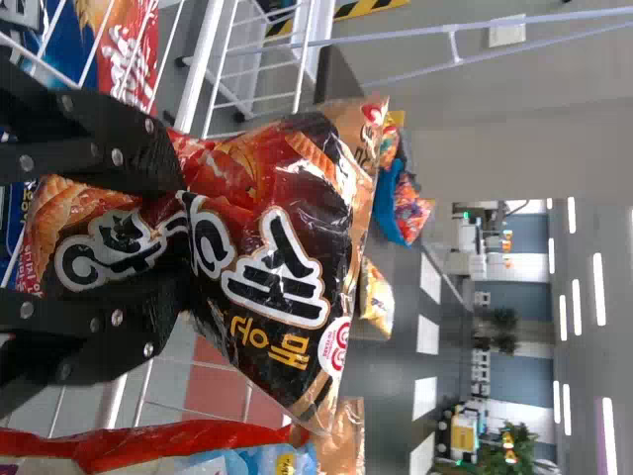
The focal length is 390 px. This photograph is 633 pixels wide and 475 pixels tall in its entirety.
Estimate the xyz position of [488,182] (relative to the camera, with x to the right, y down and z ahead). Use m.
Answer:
(0.740, -0.234, 1.721)

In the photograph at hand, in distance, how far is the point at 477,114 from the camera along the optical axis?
1.370m

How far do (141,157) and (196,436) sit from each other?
0.126 meters

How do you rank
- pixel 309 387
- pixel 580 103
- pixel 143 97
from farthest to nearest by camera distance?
pixel 580 103, pixel 143 97, pixel 309 387

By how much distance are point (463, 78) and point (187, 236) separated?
1477mm

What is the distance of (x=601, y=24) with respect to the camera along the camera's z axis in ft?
3.826

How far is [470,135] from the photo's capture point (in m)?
1.458

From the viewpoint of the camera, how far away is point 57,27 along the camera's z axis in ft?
0.795

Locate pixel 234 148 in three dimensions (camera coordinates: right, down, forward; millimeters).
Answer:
(-36, -37, 165)

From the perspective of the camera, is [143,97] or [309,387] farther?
[143,97]

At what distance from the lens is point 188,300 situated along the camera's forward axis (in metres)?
0.165

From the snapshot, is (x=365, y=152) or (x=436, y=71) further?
(x=436, y=71)

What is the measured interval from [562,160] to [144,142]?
5.604 ft

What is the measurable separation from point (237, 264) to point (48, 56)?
205 millimetres

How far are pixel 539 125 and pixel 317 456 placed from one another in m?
1.493

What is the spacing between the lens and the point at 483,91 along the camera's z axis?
53.82 inches

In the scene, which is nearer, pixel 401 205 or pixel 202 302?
pixel 202 302

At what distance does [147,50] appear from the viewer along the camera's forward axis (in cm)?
28.3

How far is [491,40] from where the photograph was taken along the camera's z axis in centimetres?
136.1

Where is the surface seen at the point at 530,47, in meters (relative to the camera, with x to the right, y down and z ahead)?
(0.692, -0.620, 1.274)

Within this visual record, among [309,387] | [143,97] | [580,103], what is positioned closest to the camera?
[309,387]

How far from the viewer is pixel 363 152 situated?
162 millimetres

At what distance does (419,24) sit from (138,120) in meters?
1.735
